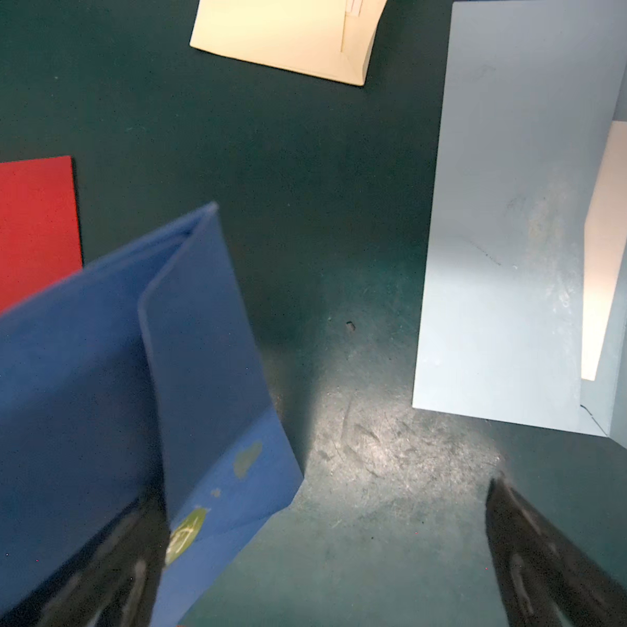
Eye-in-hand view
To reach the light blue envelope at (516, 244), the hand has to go right.
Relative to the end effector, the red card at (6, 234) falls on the left.
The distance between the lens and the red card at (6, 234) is 250 millimetres.
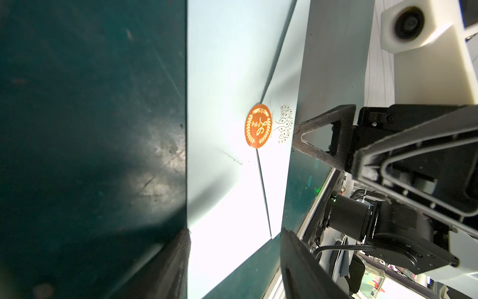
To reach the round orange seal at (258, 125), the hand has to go right.
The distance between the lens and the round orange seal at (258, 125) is 126 millimetres.
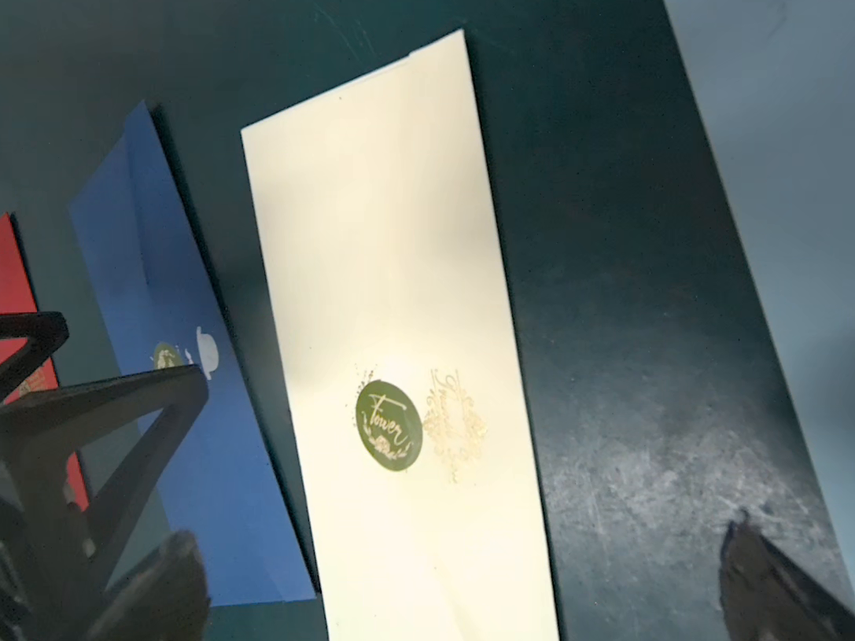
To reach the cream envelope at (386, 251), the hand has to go left.
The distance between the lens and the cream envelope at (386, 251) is 179 millimetres.
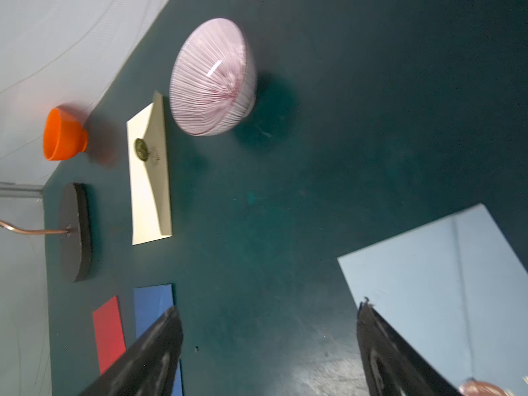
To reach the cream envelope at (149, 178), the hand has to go left.
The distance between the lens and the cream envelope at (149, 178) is 315 millimetres.
